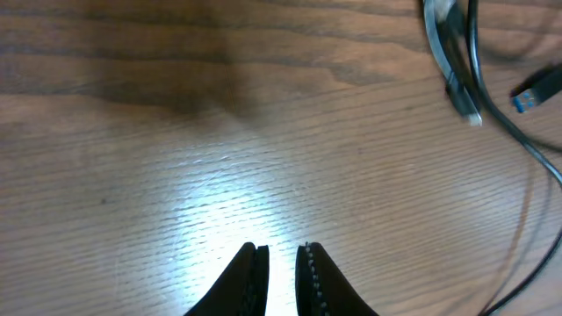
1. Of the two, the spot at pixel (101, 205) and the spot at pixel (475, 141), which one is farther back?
the spot at pixel (475, 141)
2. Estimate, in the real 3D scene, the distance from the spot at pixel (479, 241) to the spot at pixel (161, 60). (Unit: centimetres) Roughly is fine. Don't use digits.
twenty-five centimetres
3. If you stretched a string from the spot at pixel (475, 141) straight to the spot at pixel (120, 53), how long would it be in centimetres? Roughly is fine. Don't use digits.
twenty-one centimetres
